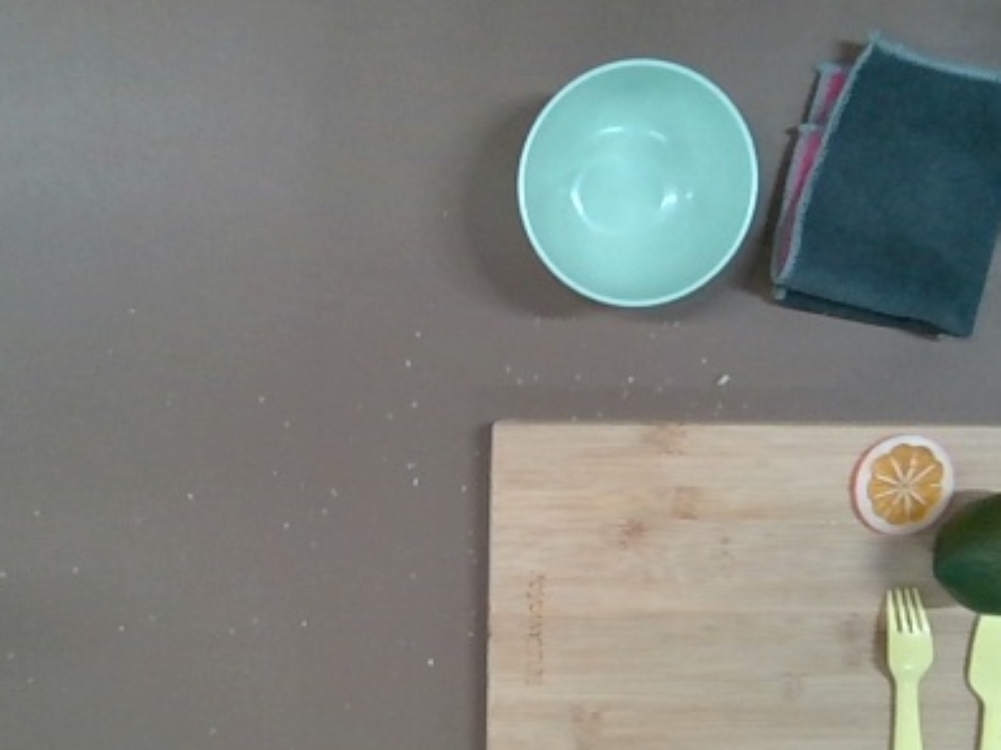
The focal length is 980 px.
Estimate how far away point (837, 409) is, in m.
0.562
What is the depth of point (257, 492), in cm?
57.0
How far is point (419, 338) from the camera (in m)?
0.555
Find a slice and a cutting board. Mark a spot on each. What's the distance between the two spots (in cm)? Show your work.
Slice: at (905, 475), depth ≈ 54.9 cm
Cutting board: at (685, 573), depth ≈ 56.3 cm
Difference in the image plane ≈ 13.4 cm
Depth difference = 56.3 − 54.9 = 1.4 cm
Straight-line distance = √(difference in the image plane² + depth difference²) = √(13.4² + 1.4²) = 13.5 cm
